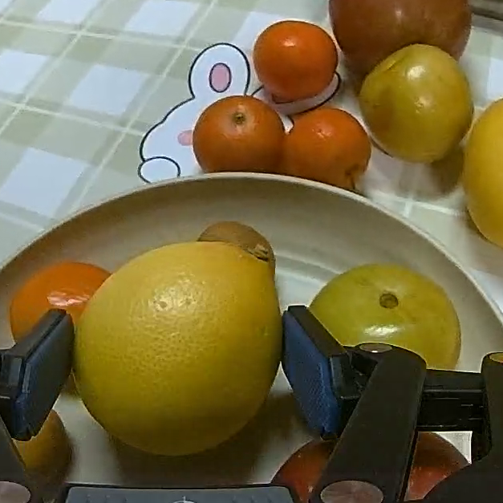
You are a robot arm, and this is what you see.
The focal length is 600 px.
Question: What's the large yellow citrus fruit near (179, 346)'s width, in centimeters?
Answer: about 4.6 centimeters

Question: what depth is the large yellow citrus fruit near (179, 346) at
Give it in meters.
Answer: about 0.122 meters

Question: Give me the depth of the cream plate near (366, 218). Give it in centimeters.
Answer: about 19.4 centimeters

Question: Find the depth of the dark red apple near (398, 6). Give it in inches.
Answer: about 9.0 inches

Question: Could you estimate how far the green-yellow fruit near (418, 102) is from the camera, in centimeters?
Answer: about 20.9 centimeters

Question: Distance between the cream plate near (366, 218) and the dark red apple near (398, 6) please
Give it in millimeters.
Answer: about 95 millimeters

